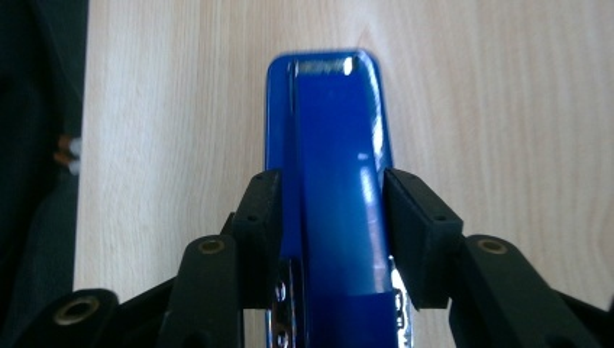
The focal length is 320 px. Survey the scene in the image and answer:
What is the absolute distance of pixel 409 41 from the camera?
14.5cm

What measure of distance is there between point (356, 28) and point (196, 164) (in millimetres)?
97

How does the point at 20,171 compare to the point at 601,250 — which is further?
the point at 20,171

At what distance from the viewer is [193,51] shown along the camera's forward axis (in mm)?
145

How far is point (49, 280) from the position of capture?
7.21 inches

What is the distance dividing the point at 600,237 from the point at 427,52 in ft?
0.359

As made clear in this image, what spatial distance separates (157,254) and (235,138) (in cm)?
6.0

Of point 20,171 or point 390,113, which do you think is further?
point 20,171

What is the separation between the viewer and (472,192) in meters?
0.137

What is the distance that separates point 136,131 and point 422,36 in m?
0.137

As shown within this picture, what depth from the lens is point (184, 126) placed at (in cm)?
14.1

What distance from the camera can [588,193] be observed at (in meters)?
0.137

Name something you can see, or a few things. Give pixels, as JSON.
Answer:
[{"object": "blue stapler", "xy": [329, 180]}]

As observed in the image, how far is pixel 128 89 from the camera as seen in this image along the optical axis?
14.3 centimetres

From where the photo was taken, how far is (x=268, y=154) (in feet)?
0.415

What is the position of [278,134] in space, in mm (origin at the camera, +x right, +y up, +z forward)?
(-10, 14, 114)

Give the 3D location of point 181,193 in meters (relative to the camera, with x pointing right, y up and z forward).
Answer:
(-0.054, -0.009, 0.137)
